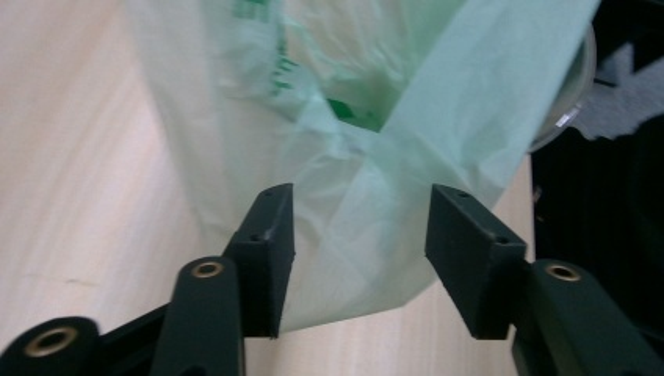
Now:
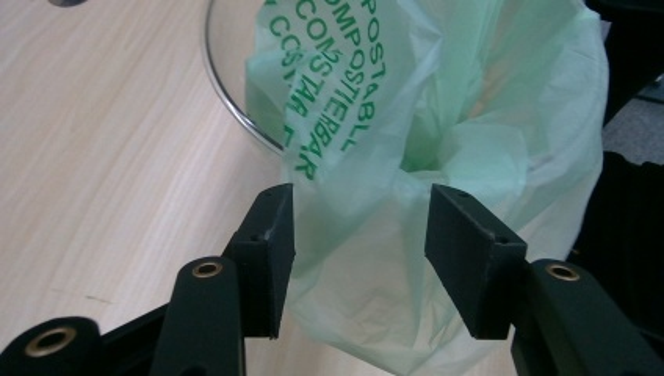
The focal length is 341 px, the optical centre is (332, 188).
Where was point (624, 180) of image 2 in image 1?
[579, 154]
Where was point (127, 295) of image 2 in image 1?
[113, 276]
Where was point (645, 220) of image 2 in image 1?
[600, 189]
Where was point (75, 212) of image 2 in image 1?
[46, 191]
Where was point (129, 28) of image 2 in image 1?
out of view
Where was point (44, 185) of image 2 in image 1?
[4, 163]
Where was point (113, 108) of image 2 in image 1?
[79, 79]
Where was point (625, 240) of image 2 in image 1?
[582, 208]
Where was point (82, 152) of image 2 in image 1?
[46, 127]
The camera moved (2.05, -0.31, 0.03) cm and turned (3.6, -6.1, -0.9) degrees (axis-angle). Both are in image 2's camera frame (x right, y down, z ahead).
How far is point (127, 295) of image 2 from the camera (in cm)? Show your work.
Same point in image 1: (113, 276)
Lens distortion: small
Without the rotation = (113, 276) rotated by (-3.6, 6.1, 0.9) degrees = (157, 290)
Parallax in x = 157 - 127 = 30 px
Pixels from centre = 157 - 332 = -175 px
Depth = (focal length * move right - pixels from centre * move ahead) / parallax = (341 * 2.05 - (-175) * 0.03) / 30 = (699.05 - (-5.25)) / 30 = 704.3 / 30 = 23.5 cm
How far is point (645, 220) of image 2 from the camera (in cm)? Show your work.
Same point in image 1: (600, 189)
Lens distortion: small
Without the rotation = (600, 189) rotated by (-3.6, 6.1, 0.9) degrees = (665, 217)
Parallax in x = 665 - 645 = 20 px
Pixels from centre = 665 - 332 = 333 px
Depth = (focal length * move right - pixels from centre * move ahead) / parallax = (341 * 2.05 - 333 * 0.03) / 20 = (699.05 - 9.99) / 20 = 689.06 / 20 = 34.5 cm
